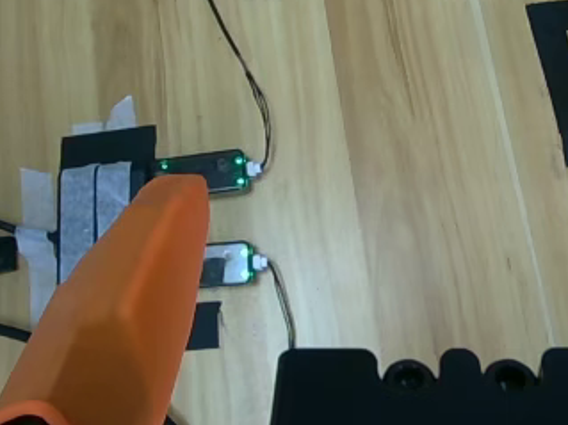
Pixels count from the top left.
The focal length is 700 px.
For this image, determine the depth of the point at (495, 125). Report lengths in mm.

That's 383 mm.

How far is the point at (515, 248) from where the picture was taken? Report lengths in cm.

The depth is 36.9 cm.

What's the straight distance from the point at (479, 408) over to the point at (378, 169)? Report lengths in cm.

Estimated: 32.1 cm.

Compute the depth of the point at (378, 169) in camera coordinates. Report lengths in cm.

About 39.1 cm from the camera.

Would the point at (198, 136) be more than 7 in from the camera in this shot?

Yes.

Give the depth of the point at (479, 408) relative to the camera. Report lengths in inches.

It's about 3.0 in away.

